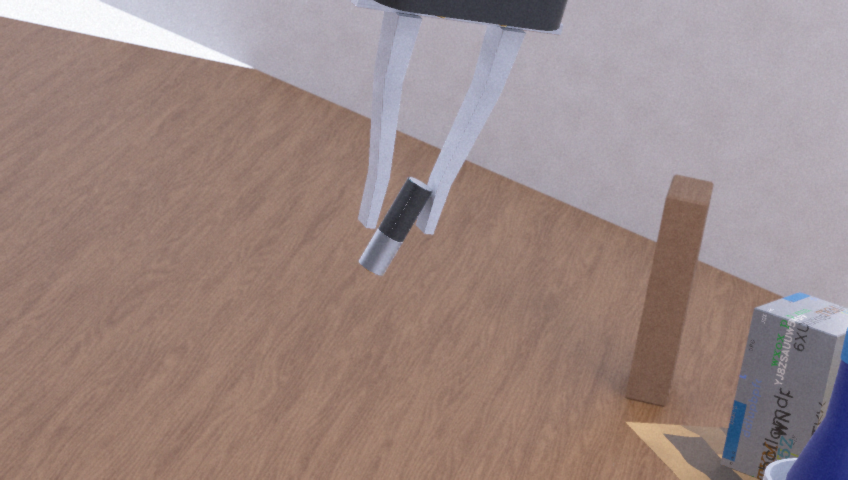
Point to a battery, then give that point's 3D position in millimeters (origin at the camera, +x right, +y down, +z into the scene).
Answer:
(395, 226), at (-14, -7, 1423)

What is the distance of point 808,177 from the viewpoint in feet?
17.706

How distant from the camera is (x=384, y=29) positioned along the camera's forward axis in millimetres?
1383

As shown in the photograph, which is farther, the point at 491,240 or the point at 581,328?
the point at 491,240

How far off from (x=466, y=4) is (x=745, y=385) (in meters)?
0.729

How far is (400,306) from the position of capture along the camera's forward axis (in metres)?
4.983

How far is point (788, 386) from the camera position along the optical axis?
6.608ft

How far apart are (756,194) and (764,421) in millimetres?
3491

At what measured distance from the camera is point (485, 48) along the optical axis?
4.627 feet

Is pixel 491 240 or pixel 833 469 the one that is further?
pixel 491 240

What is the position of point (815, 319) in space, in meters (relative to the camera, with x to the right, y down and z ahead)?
(0.275, 0.056, 2.018)

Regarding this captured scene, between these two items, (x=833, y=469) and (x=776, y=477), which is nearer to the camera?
(x=833, y=469)

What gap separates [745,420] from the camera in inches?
80.18

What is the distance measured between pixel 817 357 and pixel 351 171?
3825 millimetres

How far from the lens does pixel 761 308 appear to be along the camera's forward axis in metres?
2.021

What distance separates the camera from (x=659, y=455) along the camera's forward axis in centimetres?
205.0

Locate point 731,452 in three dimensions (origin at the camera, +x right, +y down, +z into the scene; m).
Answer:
(0.219, 0.152, 2.046)

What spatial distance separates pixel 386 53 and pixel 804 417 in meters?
0.723
